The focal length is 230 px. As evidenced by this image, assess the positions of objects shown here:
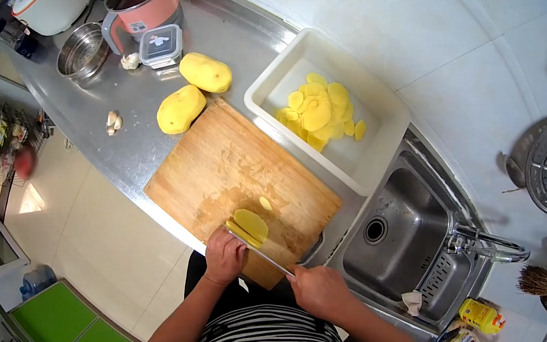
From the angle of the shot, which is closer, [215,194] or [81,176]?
[215,194]

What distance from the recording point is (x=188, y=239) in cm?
45.0

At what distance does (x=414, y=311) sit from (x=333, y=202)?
1.745 ft

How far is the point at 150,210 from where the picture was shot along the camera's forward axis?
17.37 inches

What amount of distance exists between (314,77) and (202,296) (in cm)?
53.0

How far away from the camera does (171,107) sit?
40.3cm

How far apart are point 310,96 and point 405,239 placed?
0.669 meters

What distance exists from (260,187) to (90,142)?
43.0 centimetres

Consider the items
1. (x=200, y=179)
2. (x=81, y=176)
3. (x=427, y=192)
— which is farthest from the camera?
(x=81, y=176)

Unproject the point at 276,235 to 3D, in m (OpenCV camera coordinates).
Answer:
(0.006, 0.136, 0.470)

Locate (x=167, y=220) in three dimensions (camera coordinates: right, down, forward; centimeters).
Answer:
(-22.5, 10.5, 44.2)

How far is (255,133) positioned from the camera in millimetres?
469

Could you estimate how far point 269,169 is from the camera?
0.472 meters

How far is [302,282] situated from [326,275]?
38 millimetres

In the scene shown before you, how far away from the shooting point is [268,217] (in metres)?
0.469

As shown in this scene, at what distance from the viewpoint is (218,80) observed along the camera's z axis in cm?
41.8

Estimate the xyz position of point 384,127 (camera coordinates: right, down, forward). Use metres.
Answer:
(0.279, -0.108, 0.520)

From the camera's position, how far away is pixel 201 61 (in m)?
0.412

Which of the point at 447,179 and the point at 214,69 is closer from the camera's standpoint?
the point at 214,69

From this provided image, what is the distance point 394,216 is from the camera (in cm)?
76.0

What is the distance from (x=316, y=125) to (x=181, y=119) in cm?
27.6

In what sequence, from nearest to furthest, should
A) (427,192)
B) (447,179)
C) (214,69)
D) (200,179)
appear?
(214,69) → (200,179) → (447,179) → (427,192)

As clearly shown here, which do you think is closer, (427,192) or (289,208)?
(289,208)
